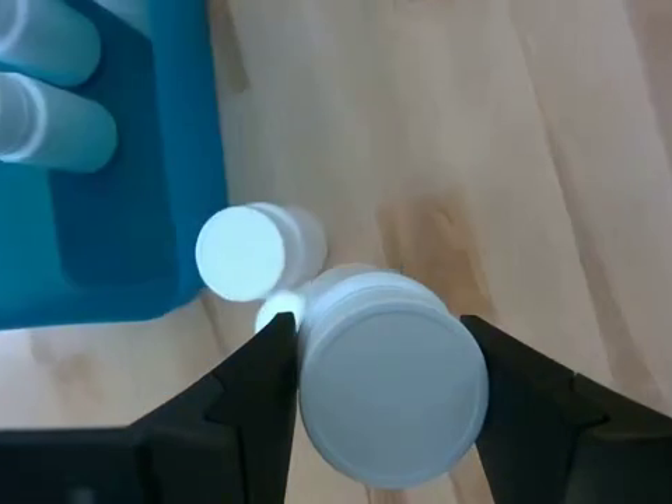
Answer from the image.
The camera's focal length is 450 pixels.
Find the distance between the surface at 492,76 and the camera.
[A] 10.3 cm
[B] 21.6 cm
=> [B]
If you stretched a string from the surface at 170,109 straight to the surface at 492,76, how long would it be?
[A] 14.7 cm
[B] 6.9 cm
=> [A]
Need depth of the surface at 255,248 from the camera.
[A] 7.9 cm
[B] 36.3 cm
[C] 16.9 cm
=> [C]
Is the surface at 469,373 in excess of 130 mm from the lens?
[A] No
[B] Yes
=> [A]
